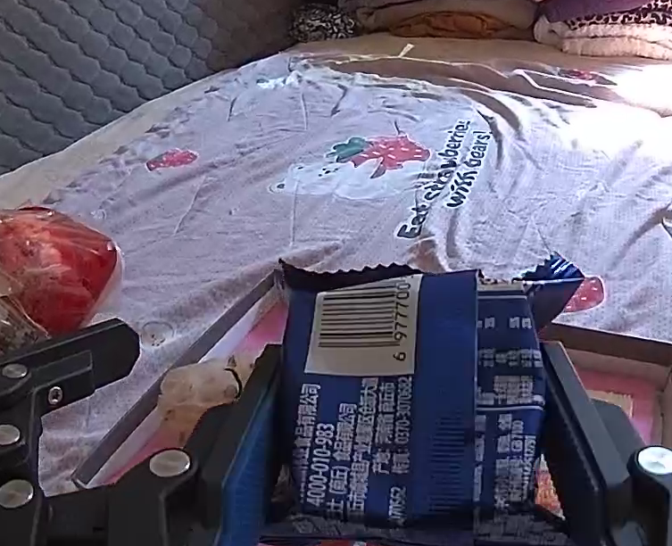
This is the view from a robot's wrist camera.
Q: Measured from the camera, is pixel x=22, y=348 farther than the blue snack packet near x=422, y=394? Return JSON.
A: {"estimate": true}
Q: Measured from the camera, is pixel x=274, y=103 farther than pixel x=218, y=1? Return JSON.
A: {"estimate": false}
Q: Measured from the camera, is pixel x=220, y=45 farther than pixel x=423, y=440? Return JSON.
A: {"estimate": true}
